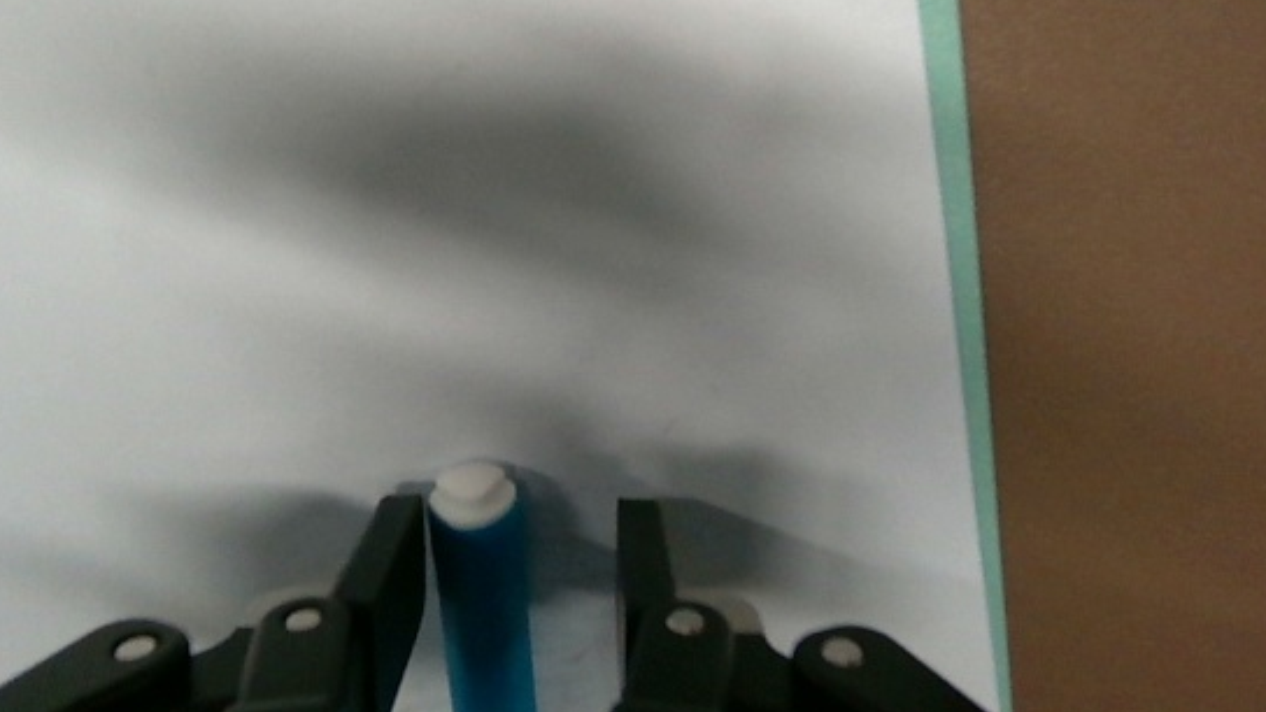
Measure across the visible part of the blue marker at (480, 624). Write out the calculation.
True size ≈ 1.5 cm
Edges: (442, 627), (528, 621)
Size in the image = √((528 − 442)² + (627 − 621)²) = 86 px
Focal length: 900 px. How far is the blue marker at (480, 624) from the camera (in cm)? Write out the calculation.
Distance = focal length × true size / size in the image = 900 × 1.5 / 86 = 15.7 cm
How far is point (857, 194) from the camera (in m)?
0.154
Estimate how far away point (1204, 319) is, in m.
0.160
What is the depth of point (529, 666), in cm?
16.3
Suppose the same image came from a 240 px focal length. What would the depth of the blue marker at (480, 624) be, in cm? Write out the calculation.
Distance = focal length × true size / size in the image = 240 × 1.5 / 86 = 4.2 cm
